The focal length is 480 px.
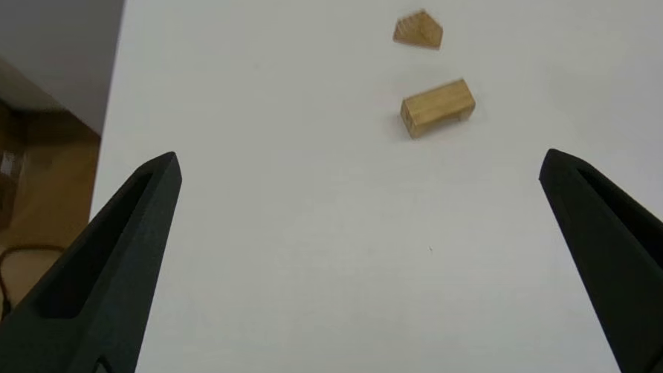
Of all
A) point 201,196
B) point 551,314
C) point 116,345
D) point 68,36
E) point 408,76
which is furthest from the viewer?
point 68,36

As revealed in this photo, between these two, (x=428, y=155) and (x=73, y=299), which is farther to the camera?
(x=428, y=155)

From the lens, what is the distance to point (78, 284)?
0.084 meters

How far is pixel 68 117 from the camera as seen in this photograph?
1308mm

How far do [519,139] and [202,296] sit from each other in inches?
12.66

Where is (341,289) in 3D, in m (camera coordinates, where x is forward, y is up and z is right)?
(0.413, -0.089, 0.009)

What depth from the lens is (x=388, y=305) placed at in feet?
1.337

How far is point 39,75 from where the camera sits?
3.311 feet

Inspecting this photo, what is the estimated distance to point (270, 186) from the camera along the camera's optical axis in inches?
17.49

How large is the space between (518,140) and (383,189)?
13.6 cm

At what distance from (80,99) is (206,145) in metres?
0.811

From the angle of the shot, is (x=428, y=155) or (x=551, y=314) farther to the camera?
(x=428, y=155)

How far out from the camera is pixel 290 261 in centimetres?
42.2

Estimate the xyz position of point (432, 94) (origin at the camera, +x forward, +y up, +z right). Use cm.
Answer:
(43.3, 8.3, 9.1)

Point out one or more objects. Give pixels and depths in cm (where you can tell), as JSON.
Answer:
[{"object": "black cable", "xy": [1, 271]}, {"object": "arched block", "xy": [437, 108], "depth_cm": 42.9}, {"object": "triangular block", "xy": [418, 31], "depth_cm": 47.2}]

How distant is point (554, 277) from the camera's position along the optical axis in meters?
0.409

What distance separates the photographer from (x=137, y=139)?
1.525 feet
